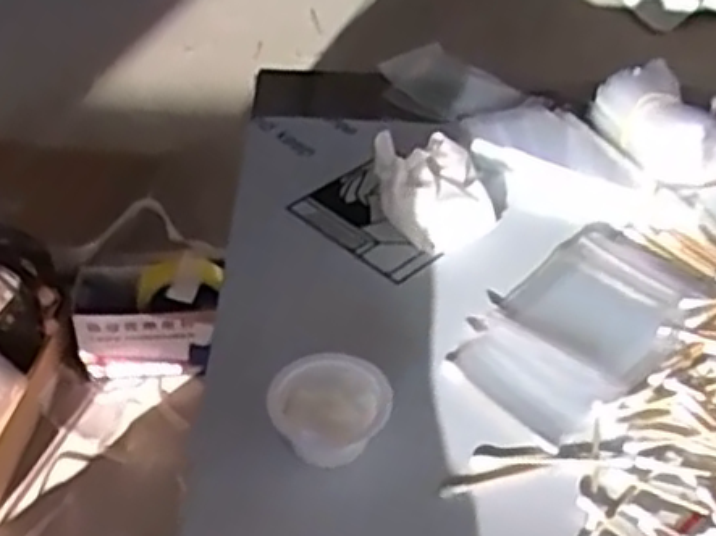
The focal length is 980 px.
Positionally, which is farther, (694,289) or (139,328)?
(139,328)

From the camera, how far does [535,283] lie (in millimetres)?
531

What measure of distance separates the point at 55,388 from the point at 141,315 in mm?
127

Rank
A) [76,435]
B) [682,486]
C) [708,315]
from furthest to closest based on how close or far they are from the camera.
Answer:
1. [76,435]
2. [708,315]
3. [682,486]

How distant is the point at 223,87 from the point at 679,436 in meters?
1.188

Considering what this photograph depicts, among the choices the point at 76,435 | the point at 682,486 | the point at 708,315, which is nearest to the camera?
the point at 682,486

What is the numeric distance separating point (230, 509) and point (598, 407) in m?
0.193

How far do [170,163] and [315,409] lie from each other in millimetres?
1025

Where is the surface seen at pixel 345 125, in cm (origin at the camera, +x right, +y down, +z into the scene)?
(-0.9, -9.5, 64.9)

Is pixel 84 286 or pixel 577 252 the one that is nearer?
pixel 577 252

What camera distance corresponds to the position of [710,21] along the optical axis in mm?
1694

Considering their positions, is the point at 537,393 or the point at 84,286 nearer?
the point at 537,393

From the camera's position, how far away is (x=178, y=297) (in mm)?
1014

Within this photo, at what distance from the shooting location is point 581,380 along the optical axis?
0.478 m

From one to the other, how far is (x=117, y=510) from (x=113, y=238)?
0.347 meters

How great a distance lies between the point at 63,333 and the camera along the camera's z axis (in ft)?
3.329

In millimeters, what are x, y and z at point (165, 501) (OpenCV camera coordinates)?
(-188, 228, 957)

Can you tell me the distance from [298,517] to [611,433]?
159mm

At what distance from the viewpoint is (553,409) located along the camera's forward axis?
468mm

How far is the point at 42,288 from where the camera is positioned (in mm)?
982

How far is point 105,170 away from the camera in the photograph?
1412 mm

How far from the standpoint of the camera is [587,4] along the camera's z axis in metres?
1.847

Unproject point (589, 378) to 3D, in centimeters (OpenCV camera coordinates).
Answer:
(11.3, 5.4, 47.9)
